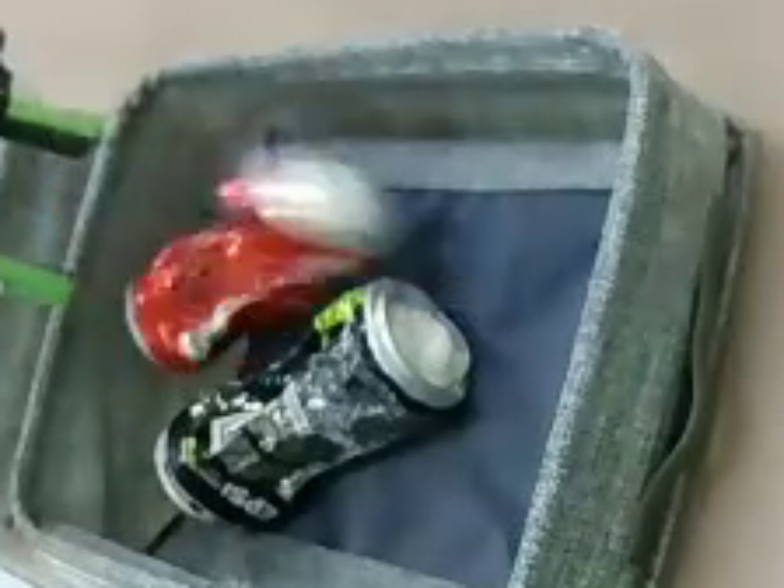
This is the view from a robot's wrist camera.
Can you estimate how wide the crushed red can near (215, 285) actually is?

Approximately 4.8 cm.

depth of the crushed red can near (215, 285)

Maybe 53.0 cm.

